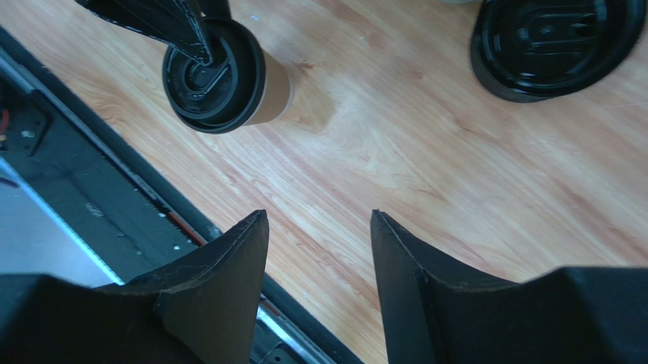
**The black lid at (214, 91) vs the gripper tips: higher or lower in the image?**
higher

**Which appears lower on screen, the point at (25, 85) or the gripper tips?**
the gripper tips

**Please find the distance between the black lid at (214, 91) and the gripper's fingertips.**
~5.7 inches

